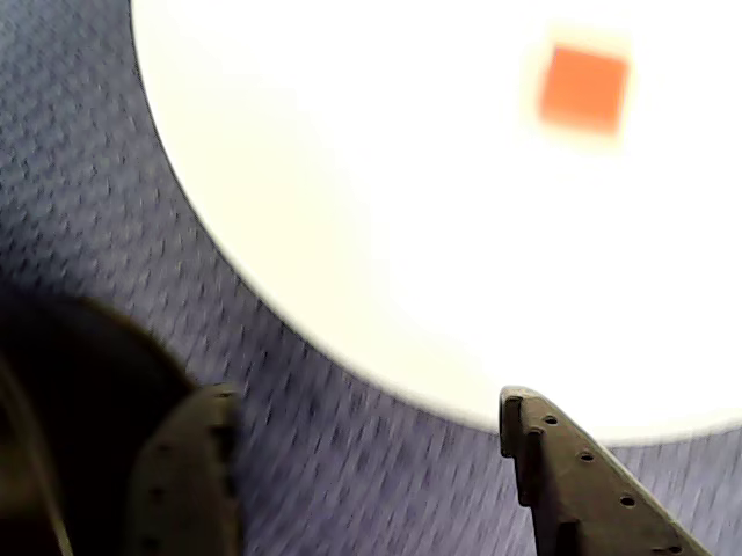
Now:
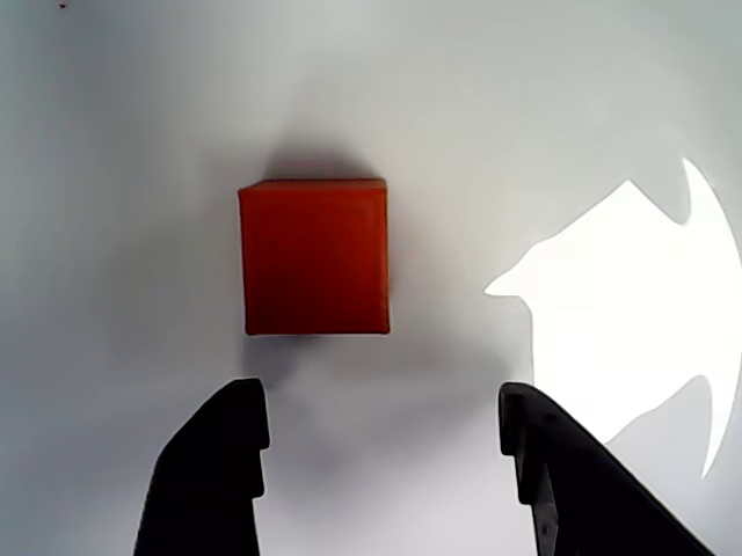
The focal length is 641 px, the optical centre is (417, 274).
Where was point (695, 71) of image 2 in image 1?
out of view
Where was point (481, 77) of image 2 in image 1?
out of view
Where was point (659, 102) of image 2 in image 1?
out of view
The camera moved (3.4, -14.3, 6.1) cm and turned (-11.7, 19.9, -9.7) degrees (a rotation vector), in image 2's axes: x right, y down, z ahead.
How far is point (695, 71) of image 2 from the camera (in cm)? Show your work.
Same point in image 1: out of view, so can't triangulate
Depth ≈ 12.1 cm
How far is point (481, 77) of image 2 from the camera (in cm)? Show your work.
Same point in image 1: out of view, so can't triangulate
Depth ≈ 11.6 cm
